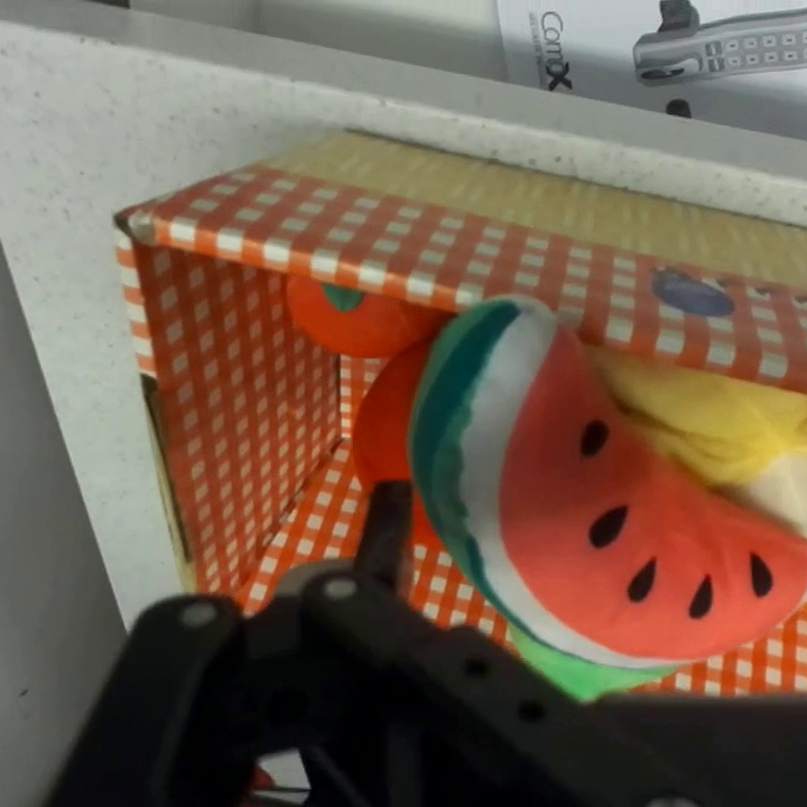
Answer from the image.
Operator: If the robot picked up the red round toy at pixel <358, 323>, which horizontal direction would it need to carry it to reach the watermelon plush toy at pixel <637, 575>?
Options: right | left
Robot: right
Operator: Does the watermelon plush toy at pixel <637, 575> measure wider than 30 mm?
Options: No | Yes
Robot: Yes
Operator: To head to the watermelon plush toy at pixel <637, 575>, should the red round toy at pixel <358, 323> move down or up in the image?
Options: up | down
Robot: down
